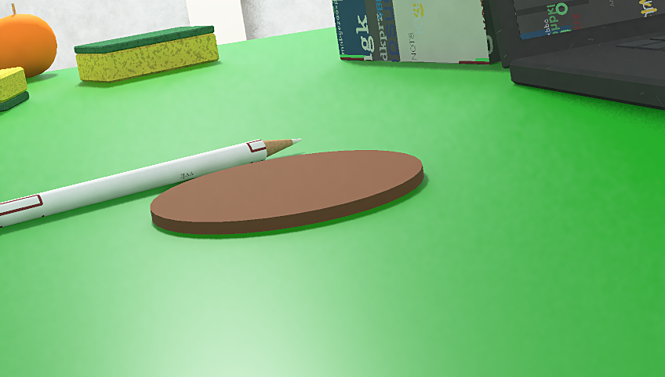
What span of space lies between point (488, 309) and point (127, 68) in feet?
2.153

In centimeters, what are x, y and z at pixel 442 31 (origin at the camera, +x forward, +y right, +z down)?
(64.5, 6.6, -9.4)

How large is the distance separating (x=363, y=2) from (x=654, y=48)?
0.264 m

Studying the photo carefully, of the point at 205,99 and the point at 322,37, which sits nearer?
the point at 205,99

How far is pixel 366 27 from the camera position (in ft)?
2.352

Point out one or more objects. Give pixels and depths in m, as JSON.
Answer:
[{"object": "sponge", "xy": [146, 53], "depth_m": 0.853}]

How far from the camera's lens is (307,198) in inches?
13.38

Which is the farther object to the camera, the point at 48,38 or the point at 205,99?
the point at 48,38

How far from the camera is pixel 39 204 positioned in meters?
0.386

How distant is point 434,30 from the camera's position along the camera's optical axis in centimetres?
65.1

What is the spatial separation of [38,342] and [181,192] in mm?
129

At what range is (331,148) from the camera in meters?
0.439

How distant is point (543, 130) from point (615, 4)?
16.6 cm

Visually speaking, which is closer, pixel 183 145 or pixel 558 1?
pixel 183 145

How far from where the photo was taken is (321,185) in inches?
13.96

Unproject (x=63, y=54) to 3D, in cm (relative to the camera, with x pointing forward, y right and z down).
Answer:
(453.7, -113.0, -56.3)

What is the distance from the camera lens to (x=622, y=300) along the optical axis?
22.4cm

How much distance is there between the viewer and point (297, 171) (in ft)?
1.255
